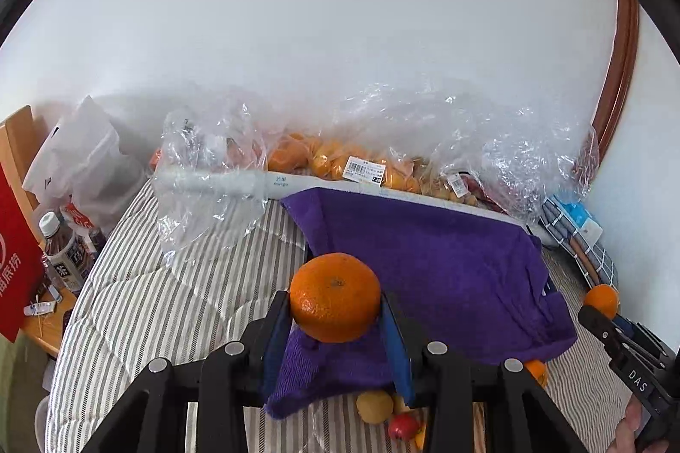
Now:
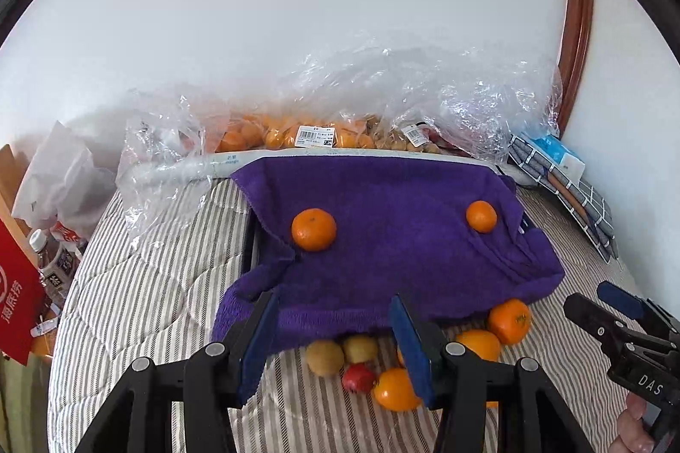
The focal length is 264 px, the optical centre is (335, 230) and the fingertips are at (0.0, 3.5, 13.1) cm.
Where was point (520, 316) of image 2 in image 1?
[539, 376]
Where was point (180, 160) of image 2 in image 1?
[226, 171]
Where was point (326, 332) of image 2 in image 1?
[373, 382]
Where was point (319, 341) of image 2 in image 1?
[371, 391]
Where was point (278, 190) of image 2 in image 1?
[330, 225]
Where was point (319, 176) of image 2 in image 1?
[370, 217]
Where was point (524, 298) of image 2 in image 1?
[542, 358]
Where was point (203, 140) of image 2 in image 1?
[263, 158]
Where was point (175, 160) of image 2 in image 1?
[220, 170]
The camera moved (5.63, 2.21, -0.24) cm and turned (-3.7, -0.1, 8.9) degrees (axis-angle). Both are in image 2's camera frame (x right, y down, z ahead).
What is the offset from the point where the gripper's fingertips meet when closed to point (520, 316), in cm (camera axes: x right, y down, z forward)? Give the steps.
Same point in image 1: (539, 376)
Lens distortion: too large to triangulate
Depth ~ 17.4 cm
Right of the camera ~ 15.6 cm
Down from the camera ~ 7.2 cm
Offset = (right, down, depth) - fingertips = (15.6, 7.2, 17.4) - (0.0, 3.5, 13.1) = (15.6, 3.7, 4.3) cm
Between the fingers? no
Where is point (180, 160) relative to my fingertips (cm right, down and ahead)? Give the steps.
Same point in image 1: (226, 171)
Lens distortion: too large to triangulate
Depth ~ 26.4 cm
Right of the camera ~ -18.2 cm
Down from the camera ~ -8.2 cm
Offset = (right, down, depth) - fingertips = (-18.2, -8.2, 26.4) - (0.0, 3.5, 13.1) = (-18.2, -11.7, 13.3) cm
Between the fingers? no
